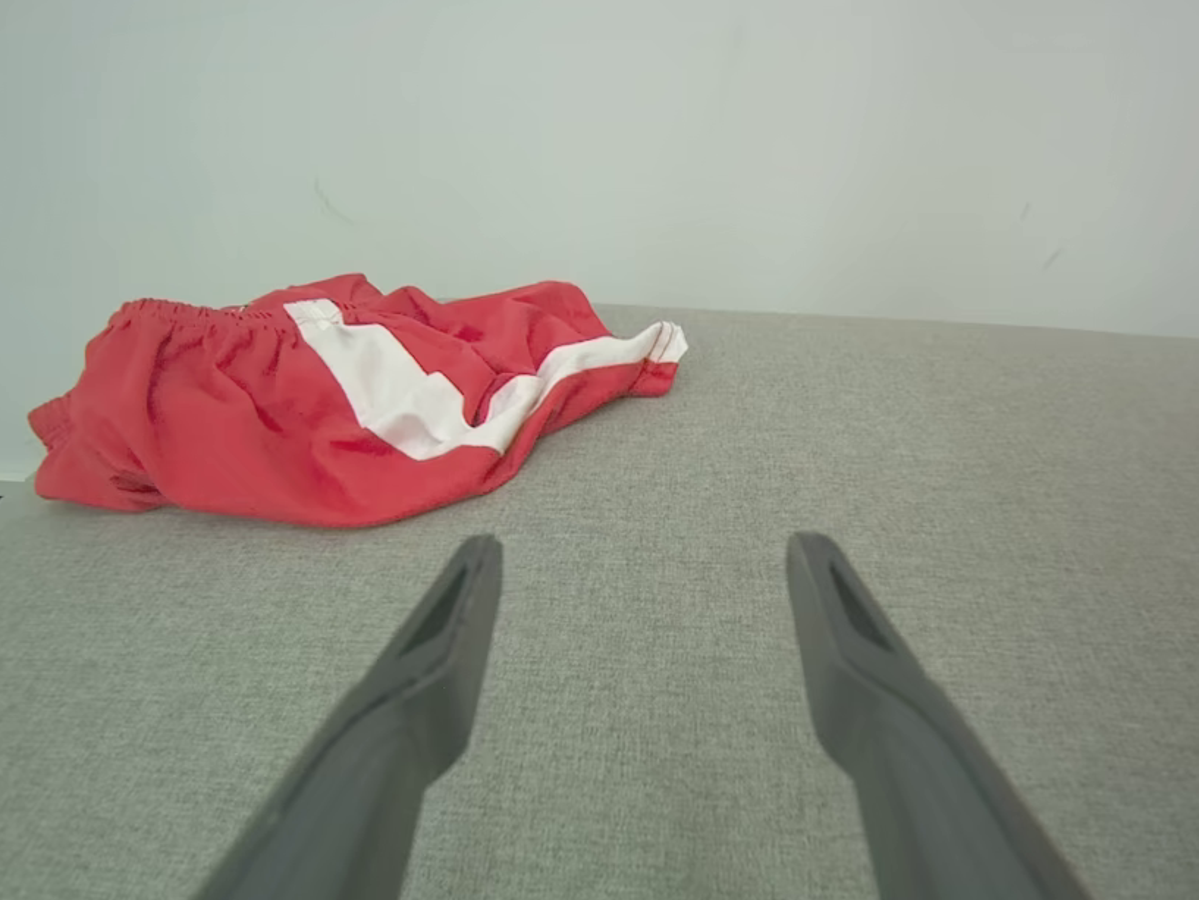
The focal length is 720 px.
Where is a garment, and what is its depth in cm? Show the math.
Pixel: (325, 405)
Opposite edges: (69, 390), (592, 410)
Size in the image = sqrt((592 - 69)^2 + (410 - 390)^2) = 523 px
Actual size: about 19.1 cm
Distance from the camera = focal length * actual size / size in the image = 720 * 19.1 / 523 = 26.3 cm
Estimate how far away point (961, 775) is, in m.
0.066
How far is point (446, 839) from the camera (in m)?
0.164
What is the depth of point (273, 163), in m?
0.534
